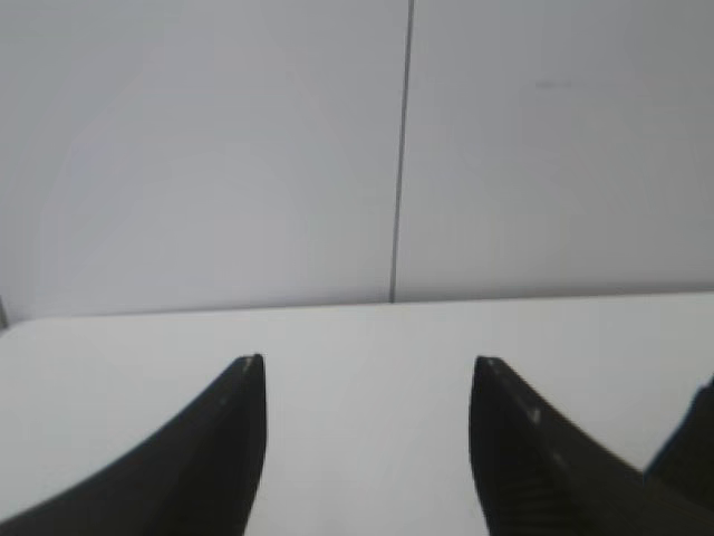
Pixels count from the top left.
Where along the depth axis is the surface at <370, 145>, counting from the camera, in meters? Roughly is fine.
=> Its depth is about 0.51 m.
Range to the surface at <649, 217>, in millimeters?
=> That's 562 mm.
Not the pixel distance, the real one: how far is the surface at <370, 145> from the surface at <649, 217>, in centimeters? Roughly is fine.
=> My estimate is 30 cm.
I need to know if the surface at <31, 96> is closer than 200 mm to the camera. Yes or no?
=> no
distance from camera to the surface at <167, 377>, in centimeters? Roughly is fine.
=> The camera is 47 cm from the surface at <167, 377>.
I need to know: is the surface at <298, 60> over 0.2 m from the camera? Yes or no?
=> yes
